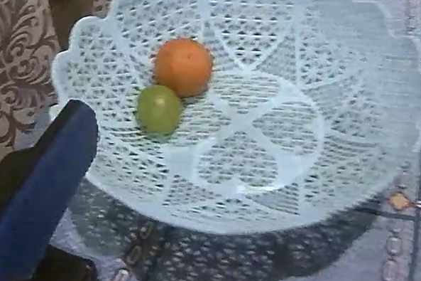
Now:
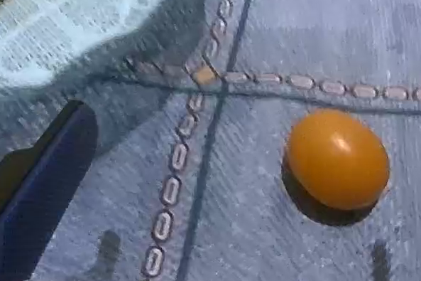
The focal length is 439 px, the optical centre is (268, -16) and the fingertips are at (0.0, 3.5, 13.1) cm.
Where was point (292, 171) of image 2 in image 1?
out of view
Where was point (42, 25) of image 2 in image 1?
[240, 140]
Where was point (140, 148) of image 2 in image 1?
[356, 264]
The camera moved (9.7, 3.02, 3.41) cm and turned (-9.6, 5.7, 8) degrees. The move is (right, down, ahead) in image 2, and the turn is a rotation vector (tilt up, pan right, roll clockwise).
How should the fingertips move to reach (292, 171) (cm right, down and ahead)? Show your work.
In image 1: out of view, so can't triangulate
Estimated depth ≈ 15.7 cm
Right of the camera ≈ 0.9 cm
Down from the camera ≈ 7.1 cm
Offset = (right, down, depth) − fingertips = (0.9, 7.1, 15.7) − (0.0, 3.5, 13.1) = (0.9, 3.6, 2.6) cm
Between the fingers? no
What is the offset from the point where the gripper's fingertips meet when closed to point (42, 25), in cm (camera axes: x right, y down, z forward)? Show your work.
In image 1: (240, 140)
Lens distortion: too large to triangulate
Estimated depth ≈ 22.7 cm
Right of the camera ≈ -13.0 cm
Down from the camera ≈ 2.4 cm
Offset = (right, down, depth) − fingertips = (-13.0, 2.4, 22.7) − (0.0, 3.5, 13.1) = (-13.0, -1.1, 9.6) cm
Between the fingers? no
